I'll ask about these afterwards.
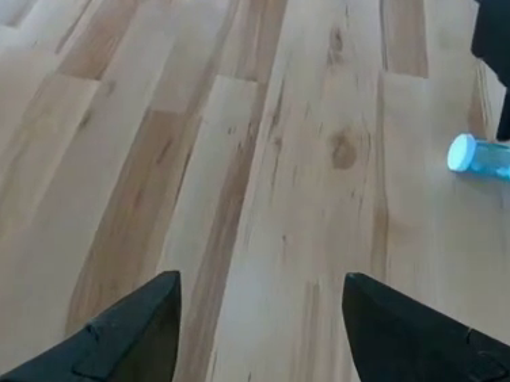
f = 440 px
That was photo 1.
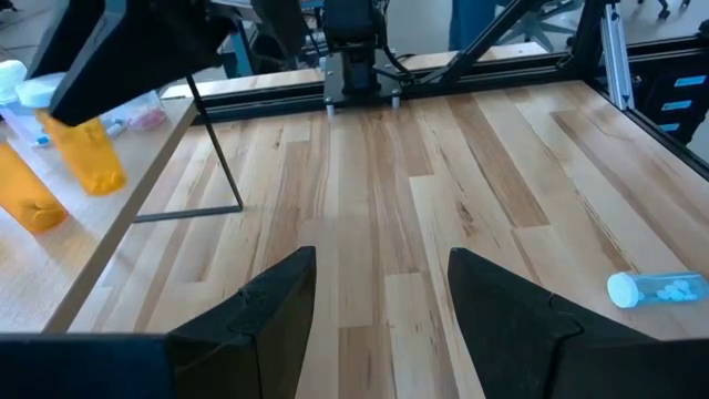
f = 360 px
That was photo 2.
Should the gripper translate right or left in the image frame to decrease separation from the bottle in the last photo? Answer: Left
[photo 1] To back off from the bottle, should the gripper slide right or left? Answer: Left
